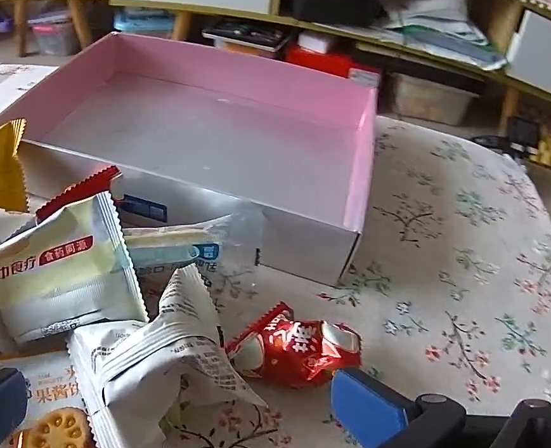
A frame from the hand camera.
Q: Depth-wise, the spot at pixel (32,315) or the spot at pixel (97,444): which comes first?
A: the spot at pixel (97,444)
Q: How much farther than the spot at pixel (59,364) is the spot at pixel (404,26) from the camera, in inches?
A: 29.9 inches
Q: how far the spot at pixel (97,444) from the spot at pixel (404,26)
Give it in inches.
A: 39.9 inches
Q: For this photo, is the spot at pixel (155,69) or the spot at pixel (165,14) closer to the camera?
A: the spot at pixel (155,69)
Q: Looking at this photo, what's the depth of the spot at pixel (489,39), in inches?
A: 39.2 inches
